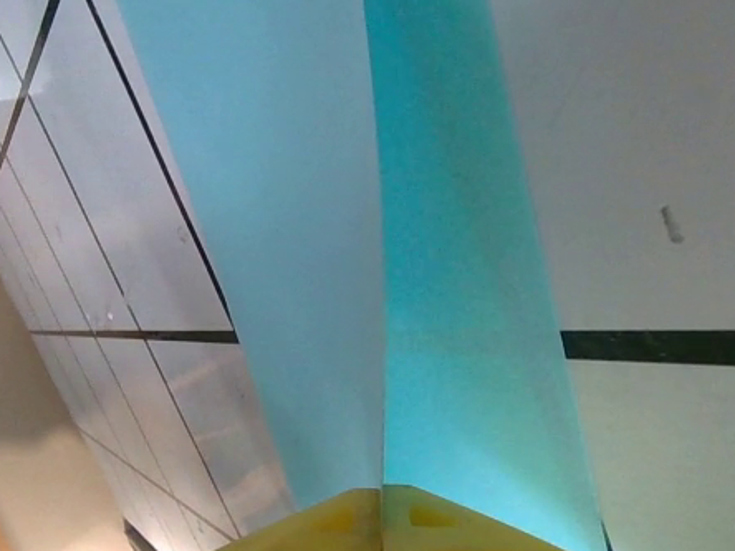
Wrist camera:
**I need to know which of the point at (98,480) and the point at (63,374) is farther from the camera.**
The point at (98,480) is the more distant one.

**What is the depth separation between the point at (499,455) and the point at (230,349), the farther of the two? Roughly is fine.**
3 inches.

**In the actual world, the point at (499,455) is how far from the point at (230,349)? Roughly is fine.**
Around 4 inches, point to point.

**Quick one: depth of the point at (232,272)? Roughly is fine.**
That's 6 inches.

**How far does the point at (638,505) lie from the point of view of this shot? Roughly is fine.**
Roughly 3 inches from the viewpoint.

**Between the point at (63,374) and the point at (98,480), what's the distance? Roughly is fine.**
Approximately 8 inches.

